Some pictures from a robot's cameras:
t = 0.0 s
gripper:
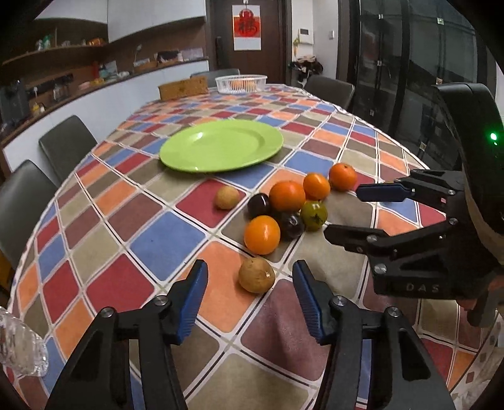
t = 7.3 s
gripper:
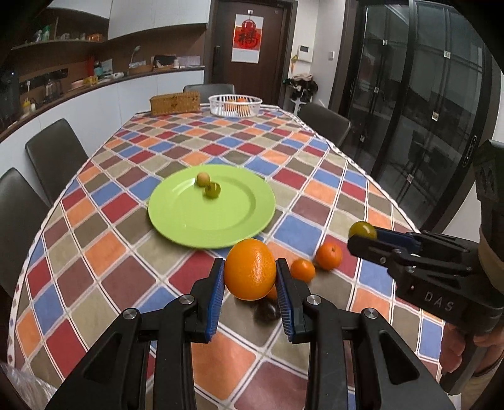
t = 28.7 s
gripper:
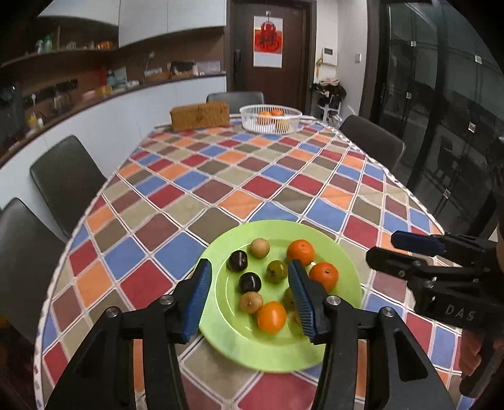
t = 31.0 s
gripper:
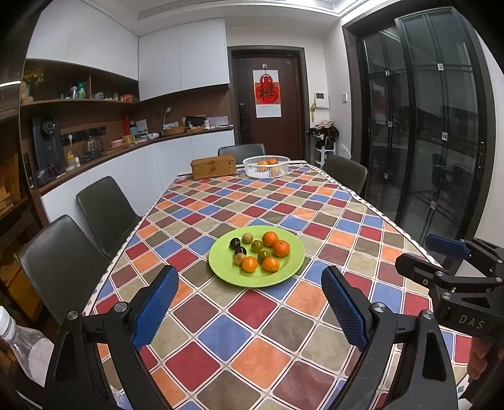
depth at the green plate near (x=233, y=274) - 387 mm
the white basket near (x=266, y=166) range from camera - 923 mm
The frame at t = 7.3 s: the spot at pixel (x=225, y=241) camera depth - 262 mm
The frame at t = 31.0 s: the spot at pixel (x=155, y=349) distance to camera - 240 mm
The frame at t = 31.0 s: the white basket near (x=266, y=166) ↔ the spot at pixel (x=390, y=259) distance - 697 mm
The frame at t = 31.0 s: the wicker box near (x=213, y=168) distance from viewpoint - 1060 mm
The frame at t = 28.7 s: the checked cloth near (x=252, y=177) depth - 447 mm
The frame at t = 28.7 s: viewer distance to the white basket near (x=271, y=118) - 629 mm
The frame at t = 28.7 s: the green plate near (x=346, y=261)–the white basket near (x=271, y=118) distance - 563 mm
